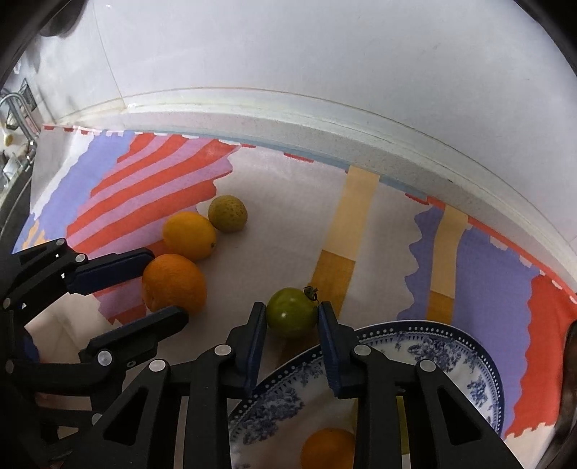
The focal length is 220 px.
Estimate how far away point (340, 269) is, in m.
0.146
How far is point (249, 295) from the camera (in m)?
0.137
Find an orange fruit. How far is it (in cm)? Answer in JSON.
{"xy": [173, 280], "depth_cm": 10.4}
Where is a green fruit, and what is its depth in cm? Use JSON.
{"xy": [291, 313], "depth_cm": 10.9}
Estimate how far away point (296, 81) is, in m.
0.132
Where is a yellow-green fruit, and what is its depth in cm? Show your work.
Position in the image: (227, 210)
Edge pixels: (227, 195), (227, 232)
Apparent size = 232 − 195 = 37 px
Actual size ≈ 2.5 cm
Distance = focal length × actual size ÷ apparent size = 220 × 2.5 ÷ 37 = 14.9 cm
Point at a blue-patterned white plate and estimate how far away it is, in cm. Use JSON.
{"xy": [293, 403], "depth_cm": 10.0}
